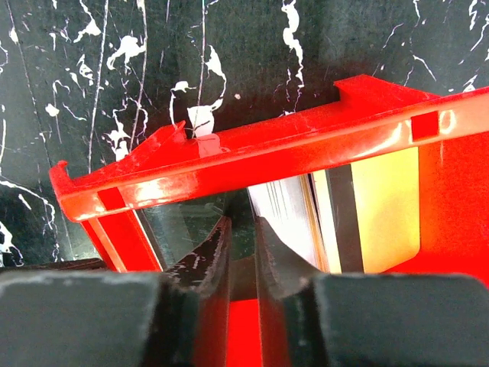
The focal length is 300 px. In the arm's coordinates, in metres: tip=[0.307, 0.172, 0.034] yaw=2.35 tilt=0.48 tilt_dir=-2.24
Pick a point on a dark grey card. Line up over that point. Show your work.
Dark grey card: pixel (179, 229)
Where the gripper would land: (246, 205)
Error right in the image ≈ -0.042 m
Error up in the image ≈ -0.019 m
Image right, in the arm's axes = (cos(yaw), sin(yaw)) = (cos(2.35), sin(2.35)) = (-0.703, 0.711)
Image up, in the arm's axes = (-sin(yaw), cos(yaw)) = (-0.711, -0.703)
Move = error right × image right + error up × image up = -0.042 × (-0.703, 0.711) + (-0.019) × (-0.711, -0.703) = (0.043, -0.017) m
Target = tip + move = (0.307, 0.172) + (0.043, -0.017) = (0.350, 0.155) m
Length of the move = √(0.043² + (-0.017)²) = 0.046 m
Lined up already (within 0.02 m)? 0.046 ≥ 0.02, so no
